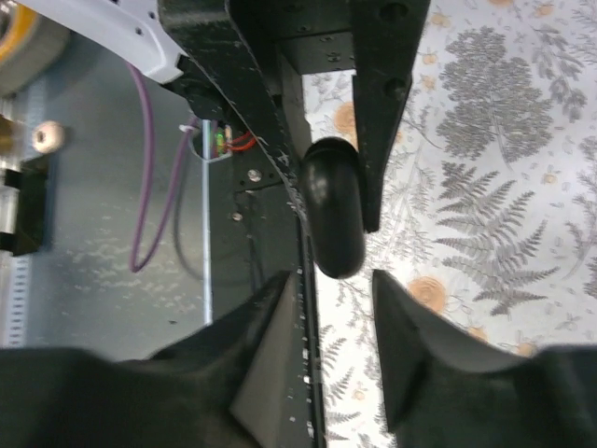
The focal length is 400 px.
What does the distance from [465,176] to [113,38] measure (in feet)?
1.104

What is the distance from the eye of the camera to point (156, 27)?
34.6cm

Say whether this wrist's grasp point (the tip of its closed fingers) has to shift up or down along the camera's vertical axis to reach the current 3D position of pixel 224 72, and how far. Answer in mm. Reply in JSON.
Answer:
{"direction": "up", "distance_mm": 69}

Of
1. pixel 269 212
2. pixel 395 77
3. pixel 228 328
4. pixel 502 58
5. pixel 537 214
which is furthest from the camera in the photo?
pixel 269 212

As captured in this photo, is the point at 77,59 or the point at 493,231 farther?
the point at 77,59

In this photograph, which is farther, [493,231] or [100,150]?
[100,150]

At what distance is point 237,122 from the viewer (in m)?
0.481

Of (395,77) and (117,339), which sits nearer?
(395,77)

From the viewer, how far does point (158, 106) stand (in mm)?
599

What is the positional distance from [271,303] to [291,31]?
0.100 meters

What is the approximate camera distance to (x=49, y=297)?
0.623 m

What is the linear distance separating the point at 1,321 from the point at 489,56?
30.62 inches

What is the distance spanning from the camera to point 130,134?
0.614 m

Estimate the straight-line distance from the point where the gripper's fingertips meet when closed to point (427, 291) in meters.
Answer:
0.263

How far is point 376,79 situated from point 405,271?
291 mm

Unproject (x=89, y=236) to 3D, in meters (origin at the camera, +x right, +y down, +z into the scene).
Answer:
(-0.302, 0.019, 0.611)

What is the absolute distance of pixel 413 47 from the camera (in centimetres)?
11.9

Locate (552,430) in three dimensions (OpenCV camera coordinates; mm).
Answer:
(22, 18, 32)

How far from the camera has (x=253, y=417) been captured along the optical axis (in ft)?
0.267

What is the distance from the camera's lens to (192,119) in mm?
557

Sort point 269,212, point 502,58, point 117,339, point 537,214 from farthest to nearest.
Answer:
point 117,339 → point 269,212 → point 502,58 → point 537,214

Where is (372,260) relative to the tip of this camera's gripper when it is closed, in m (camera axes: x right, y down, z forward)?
(0.065, 0.018, 0.265)

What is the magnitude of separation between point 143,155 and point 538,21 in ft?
1.693

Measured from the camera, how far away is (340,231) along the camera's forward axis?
170 mm

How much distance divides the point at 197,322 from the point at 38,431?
48.4cm

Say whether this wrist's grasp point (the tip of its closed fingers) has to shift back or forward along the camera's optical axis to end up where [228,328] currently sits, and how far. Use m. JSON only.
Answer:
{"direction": "back", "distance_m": 0.057}

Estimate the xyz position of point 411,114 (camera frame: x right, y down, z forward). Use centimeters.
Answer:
(12.2, -11.7, 42.4)
